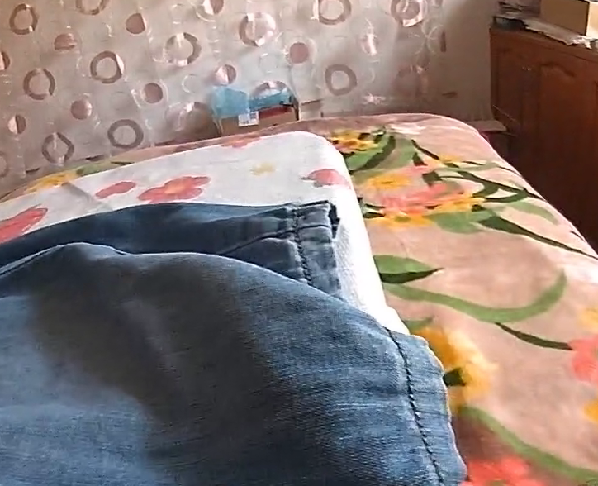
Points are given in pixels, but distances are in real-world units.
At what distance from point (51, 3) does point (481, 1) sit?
71.45 inches

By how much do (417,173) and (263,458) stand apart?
1.114 metres

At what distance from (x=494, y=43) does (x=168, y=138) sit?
1472 mm

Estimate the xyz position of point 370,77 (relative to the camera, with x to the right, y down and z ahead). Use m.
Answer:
(0.290, -0.730, 2.188)

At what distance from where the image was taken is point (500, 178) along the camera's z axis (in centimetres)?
113.6

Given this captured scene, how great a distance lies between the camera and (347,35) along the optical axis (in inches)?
83.45

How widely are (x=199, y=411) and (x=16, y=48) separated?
7.937 feet

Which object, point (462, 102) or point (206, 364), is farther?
point (462, 102)

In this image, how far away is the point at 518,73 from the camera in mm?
1928

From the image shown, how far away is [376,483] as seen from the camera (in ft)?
0.371

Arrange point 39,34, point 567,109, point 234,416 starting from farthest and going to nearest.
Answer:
point 39,34 → point 567,109 → point 234,416

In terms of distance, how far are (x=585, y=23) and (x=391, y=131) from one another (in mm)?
793

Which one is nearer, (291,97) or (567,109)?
(567,109)

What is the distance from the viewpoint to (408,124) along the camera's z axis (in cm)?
160.1

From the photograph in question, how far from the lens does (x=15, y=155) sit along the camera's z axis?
2223 mm

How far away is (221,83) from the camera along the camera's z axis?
7.217ft

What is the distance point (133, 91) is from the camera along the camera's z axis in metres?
2.167

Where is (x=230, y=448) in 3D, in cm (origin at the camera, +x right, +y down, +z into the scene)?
(-2.0, 5.6, 13.6)

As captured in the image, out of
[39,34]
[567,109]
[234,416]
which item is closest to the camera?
[234,416]

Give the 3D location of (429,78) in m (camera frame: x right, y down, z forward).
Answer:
(0.548, -0.747, 2.188)

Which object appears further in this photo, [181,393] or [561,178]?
[561,178]

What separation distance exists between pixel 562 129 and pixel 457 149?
59.7 centimetres

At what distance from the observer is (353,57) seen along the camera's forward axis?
215.9cm
